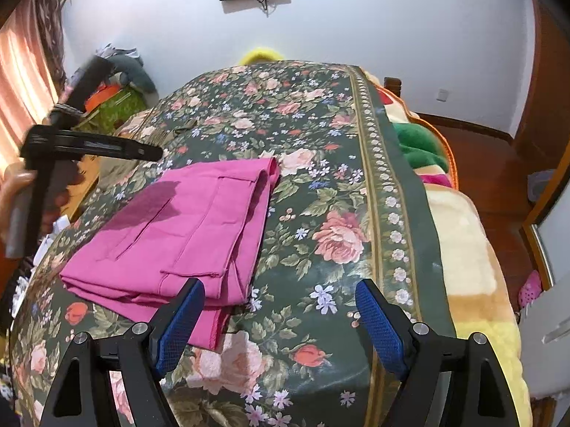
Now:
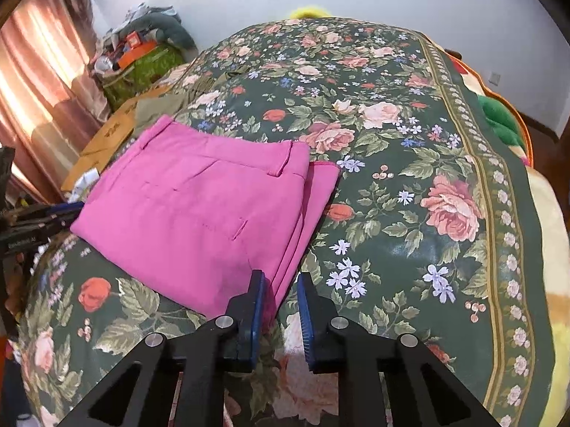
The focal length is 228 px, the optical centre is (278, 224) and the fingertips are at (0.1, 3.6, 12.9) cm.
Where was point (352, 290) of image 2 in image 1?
[251, 306]
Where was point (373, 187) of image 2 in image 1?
[278, 228]
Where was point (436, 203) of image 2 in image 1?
[325, 234]
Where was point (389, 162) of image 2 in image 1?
[294, 205]
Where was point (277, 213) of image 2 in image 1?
[202, 250]
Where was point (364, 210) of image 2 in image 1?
[269, 247]
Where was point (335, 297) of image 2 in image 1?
[237, 311]
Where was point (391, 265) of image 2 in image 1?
[284, 287]
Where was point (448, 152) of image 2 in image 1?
[346, 188]
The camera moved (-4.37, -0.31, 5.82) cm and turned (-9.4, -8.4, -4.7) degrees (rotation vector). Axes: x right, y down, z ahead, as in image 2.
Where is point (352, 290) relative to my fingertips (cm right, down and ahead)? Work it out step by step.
In image 1: (251, 306)
Lens distortion: too large to triangulate
Estimated depth ≈ 12.4 cm
Right of the camera ≈ 4.3 cm
Down from the camera ≈ 3.8 cm
From the fingertips = (right, down, depth) - fingertips = (4.3, 3.8, 12.4) - (0.1, 3.6, 12.9) = (4.2, 0.2, -0.5) cm
Between the fingers? maybe
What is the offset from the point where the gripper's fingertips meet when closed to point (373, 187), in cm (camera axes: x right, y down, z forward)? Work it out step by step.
In image 1: (278, 228)
Lens distortion: too large to triangulate
Estimated depth ≈ 17.9 cm
Right of the camera ≈ 8.0 cm
Down from the camera ≈ -3.1 cm
From the fingertips = (right, down, depth) - fingertips = (8.0, -3.1, 17.9) - (0.1, 3.6, 12.9) = (7.9, -6.7, 5.0) cm
Between the fingers? no
